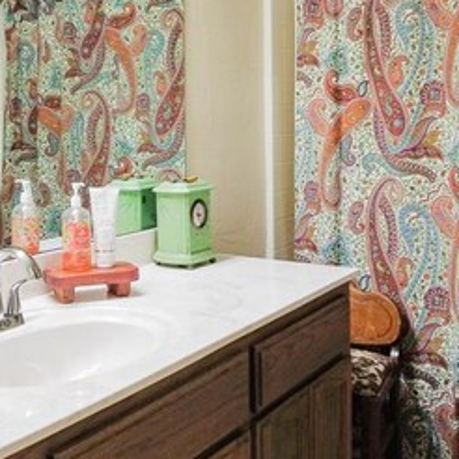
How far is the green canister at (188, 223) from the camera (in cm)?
195.8
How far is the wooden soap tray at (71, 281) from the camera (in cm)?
164.1
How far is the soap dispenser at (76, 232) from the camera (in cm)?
169.5
